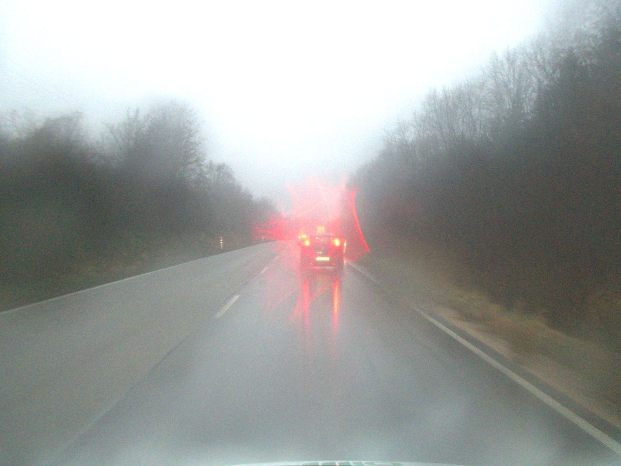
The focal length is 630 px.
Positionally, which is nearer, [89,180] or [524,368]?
[524,368]

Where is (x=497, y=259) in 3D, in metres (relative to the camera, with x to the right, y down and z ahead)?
(6.69, 0.92, 22.33)

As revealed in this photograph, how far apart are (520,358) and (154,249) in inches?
1227

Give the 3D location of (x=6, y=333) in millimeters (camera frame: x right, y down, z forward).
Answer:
(-4464, 1403, 9277)

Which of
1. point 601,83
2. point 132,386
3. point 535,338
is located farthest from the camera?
point 601,83

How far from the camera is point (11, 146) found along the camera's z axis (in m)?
21.6

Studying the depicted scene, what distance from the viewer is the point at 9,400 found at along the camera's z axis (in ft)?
19.0

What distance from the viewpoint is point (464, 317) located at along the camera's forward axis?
1166 centimetres

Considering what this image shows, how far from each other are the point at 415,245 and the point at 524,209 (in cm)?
1459

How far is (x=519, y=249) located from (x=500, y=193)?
17.6 ft

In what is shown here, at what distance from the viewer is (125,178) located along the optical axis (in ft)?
125

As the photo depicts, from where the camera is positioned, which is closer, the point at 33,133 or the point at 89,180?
the point at 33,133

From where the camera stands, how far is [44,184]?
24536 mm

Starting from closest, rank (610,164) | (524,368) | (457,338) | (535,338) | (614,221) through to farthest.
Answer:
1. (524,368)
2. (535,338)
3. (457,338)
4. (614,221)
5. (610,164)

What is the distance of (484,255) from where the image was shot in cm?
2279

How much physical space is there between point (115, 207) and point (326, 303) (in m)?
17.3

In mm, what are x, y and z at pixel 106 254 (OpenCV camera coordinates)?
(-9082, 929, 27982)

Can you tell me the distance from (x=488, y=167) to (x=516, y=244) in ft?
19.2

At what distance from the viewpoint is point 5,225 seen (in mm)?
22639

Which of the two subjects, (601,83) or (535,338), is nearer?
(535,338)

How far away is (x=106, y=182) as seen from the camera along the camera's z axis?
105 feet

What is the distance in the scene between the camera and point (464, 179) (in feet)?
98.0

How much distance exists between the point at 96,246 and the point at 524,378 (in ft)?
79.6
